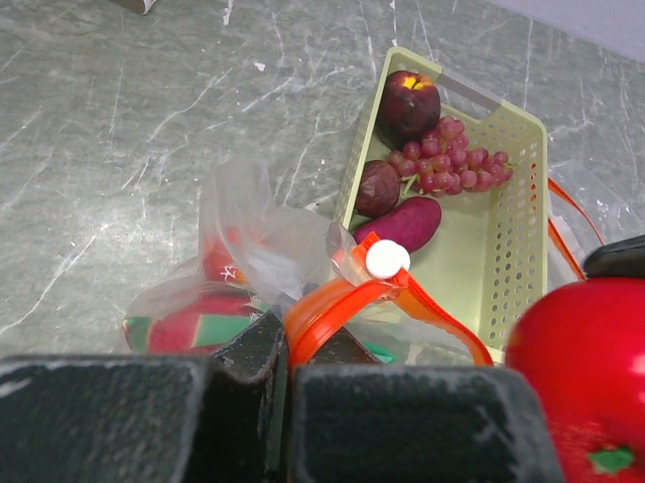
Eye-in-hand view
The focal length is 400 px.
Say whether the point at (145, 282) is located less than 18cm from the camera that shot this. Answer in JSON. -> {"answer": false}
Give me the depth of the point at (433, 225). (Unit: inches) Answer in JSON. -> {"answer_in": 15.9}
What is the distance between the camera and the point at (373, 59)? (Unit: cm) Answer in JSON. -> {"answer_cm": 51.5}
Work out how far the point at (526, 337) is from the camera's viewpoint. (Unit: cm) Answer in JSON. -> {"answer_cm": 14.0}
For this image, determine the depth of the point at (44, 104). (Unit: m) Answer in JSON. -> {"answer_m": 0.356}
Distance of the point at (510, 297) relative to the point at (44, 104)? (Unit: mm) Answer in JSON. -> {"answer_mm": 481}
